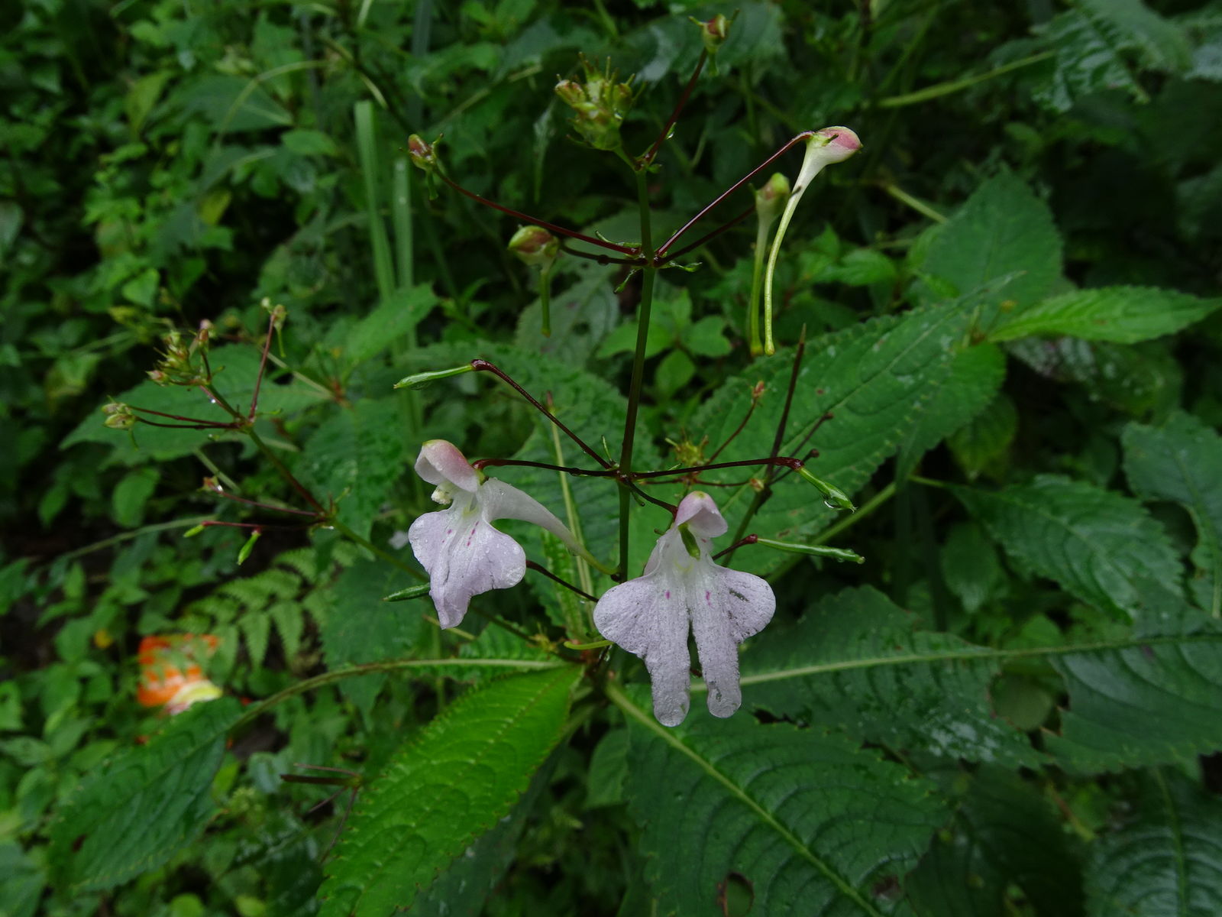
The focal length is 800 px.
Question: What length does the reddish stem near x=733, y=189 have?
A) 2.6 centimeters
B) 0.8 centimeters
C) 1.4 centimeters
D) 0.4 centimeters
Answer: A) 2.6 centimeters

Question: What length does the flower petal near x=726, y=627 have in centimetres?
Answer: 2.1 centimeters

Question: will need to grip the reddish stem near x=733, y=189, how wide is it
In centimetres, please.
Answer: 0.1 centimeters

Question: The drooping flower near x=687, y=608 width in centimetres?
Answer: 2.5 centimeters

